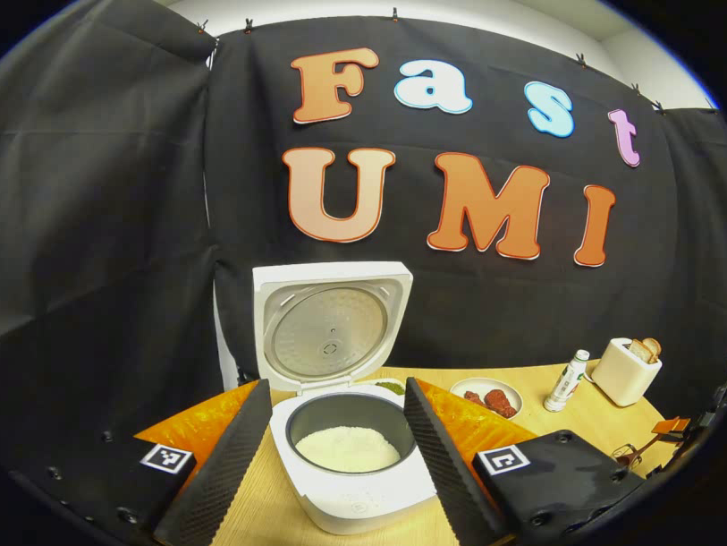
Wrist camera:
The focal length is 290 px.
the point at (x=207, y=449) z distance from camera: 7.5 centimeters
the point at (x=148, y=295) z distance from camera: 57.9 centimeters
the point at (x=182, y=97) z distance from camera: 55.2 centimeters
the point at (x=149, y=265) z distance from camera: 57.5 centimeters
